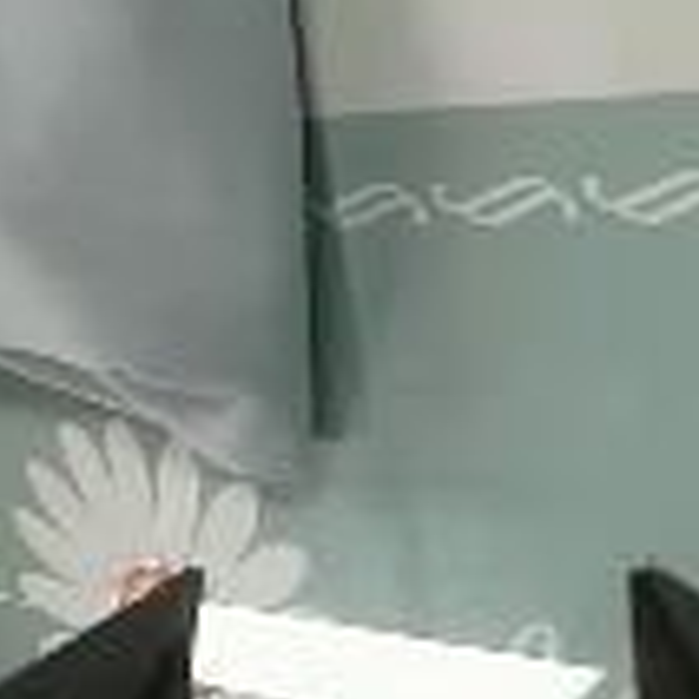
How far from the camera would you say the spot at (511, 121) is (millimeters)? The distance from the camera to the spot at (511, 121) is 286 mm.
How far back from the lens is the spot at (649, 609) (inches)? Measured from the camera, the spot at (649, 609) is 7.2 in away.
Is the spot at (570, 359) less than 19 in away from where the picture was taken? yes
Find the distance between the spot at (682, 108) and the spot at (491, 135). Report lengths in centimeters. Taking depth into account, the spot at (682, 108) and the spot at (491, 135) are 4.1 cm apart.
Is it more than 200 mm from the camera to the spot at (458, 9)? yes
